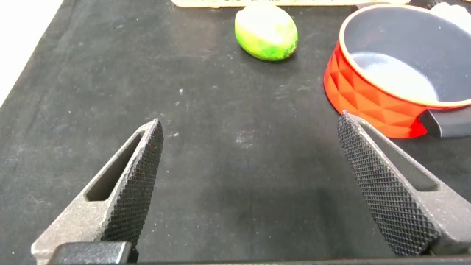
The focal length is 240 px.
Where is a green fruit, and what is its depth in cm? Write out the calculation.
Pixel: (266, 26)
Edge pixels: (235, 31), (296, 31)
Span in the image = 296 − 235 = 61 px
Real span ≈ 7.5 cm
Distance from the camera = focal length × real span / span in the image = 240 × 7.5 / 61 = 29.5 cm
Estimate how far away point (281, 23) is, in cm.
27.2
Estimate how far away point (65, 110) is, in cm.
27.2
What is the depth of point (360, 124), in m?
0.11
